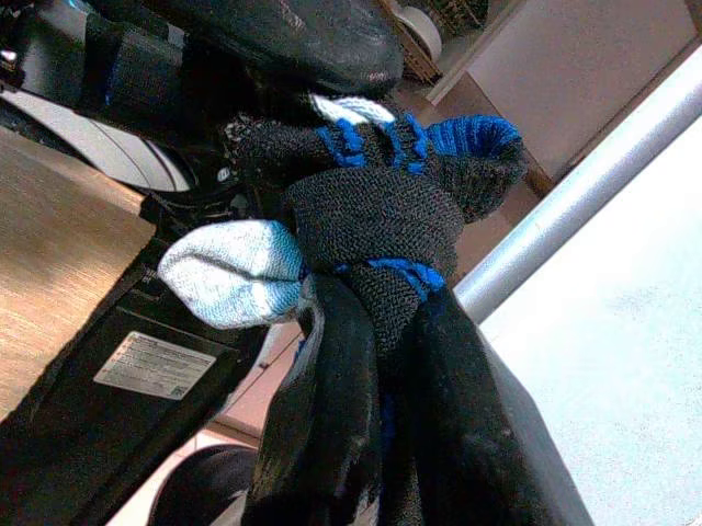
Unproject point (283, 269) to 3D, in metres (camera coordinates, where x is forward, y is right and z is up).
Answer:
(0.107, -0.016, -0.003)

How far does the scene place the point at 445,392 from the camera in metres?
0.062

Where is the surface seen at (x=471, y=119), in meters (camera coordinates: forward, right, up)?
(0.104, 0.028, 0.032)

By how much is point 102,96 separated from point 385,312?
132 mm

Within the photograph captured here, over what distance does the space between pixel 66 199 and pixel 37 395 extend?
0.446 ft

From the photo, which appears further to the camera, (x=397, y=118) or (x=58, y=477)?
(x=58, y=477)

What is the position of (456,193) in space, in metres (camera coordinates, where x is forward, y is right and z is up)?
(0.095, 0.022, 0.014)

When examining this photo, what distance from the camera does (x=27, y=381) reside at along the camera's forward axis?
275mm

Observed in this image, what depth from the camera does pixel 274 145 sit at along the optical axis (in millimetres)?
97

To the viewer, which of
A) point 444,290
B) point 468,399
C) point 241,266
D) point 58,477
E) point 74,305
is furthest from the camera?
point 58,477

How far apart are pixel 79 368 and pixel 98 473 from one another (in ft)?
0.473

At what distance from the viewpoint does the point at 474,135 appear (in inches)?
4.09

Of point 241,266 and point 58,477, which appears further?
point 58,477

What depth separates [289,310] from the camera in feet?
0.340

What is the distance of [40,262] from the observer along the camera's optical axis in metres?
0.240

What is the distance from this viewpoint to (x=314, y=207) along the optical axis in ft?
0.304

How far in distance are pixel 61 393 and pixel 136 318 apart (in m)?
0.078

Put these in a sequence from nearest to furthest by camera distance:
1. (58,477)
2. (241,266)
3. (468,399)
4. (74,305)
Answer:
1. (468,399)
2. (241,266)
3. (74,305)
4. (58,477)

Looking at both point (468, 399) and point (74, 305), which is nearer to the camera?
point (468, 399)

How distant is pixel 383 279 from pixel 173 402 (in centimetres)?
31.5

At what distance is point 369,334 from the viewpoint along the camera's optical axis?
0.072 meters

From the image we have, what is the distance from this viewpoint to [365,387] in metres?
0.062

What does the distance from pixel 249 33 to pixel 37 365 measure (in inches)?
10.89
